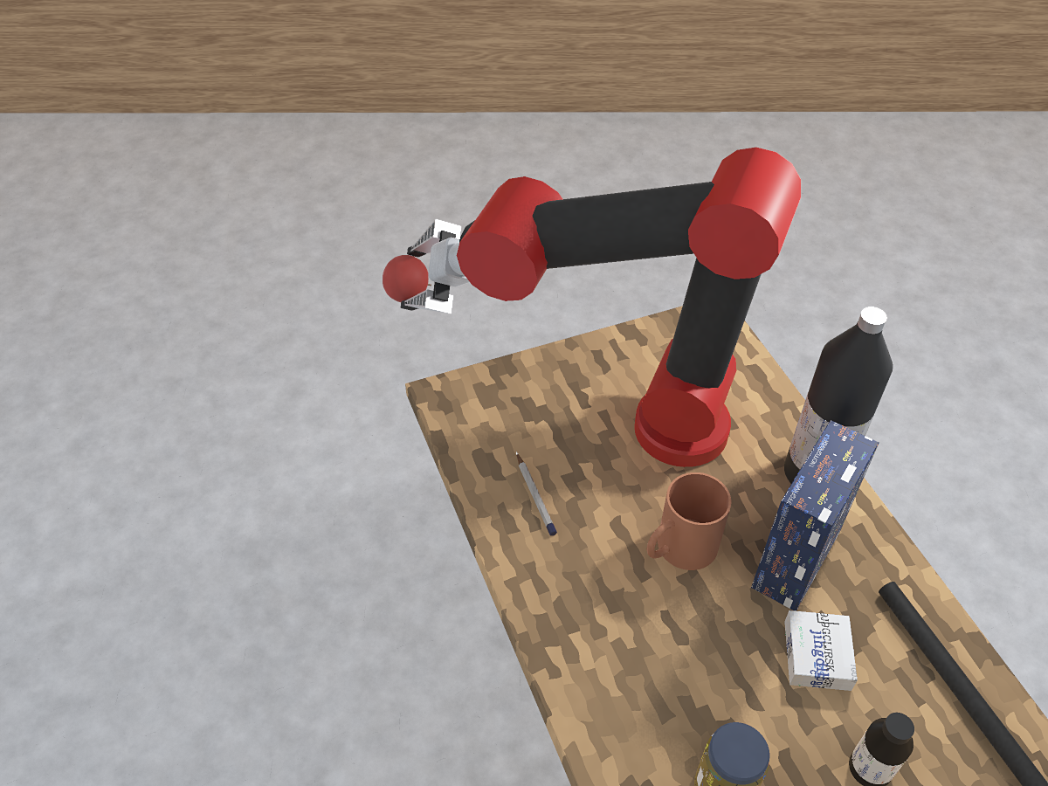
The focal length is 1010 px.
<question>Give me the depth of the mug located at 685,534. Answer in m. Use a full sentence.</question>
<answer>Seen from the camera, the mug located at 685,534 lies at a depth of 1.28 metres.</answer>
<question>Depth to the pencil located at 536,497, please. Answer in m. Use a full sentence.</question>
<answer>The camera sees the pencil located at 536,497 at a depth of 1.40 metres.</answer>
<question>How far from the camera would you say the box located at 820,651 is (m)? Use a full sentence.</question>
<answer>In camera coordinates, the box located at 820,651 has a depth of 1.23 metres.</answer>
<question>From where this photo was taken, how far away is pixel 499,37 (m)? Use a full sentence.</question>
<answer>The photo places pixel 499,37 at a depth of 3.38 metres.</answer>
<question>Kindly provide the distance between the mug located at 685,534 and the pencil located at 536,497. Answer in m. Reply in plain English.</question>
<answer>Straight-line distance, the mug located at 685,534 to the pencil located at 536,497: 0.22 metres.</answer>
